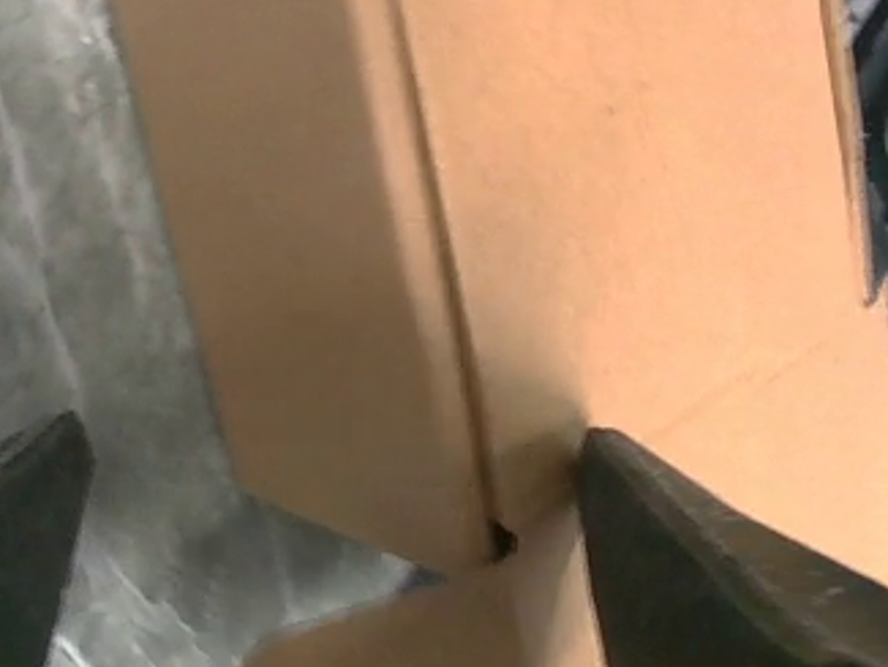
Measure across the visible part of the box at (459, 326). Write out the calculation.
Real span ~ 12.2 cm
Edge pixels: (208, 371), (868, 254)
Apparent span = sqrt((868 - 208)**2 + (371 - 254)**2) = 670 px
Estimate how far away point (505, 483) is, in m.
0.141
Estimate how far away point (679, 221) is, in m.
0.162
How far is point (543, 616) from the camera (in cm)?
14.6
